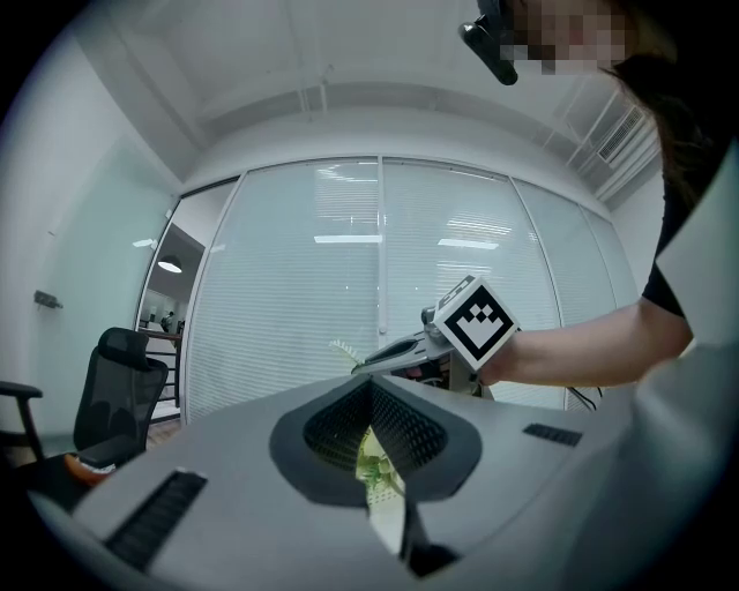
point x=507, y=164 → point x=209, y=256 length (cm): 250
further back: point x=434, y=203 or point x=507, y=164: point x=507, y=164
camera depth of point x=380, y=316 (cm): 75
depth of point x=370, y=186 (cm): 100
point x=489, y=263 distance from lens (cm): 84
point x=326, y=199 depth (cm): 97
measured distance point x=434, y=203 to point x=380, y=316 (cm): 77
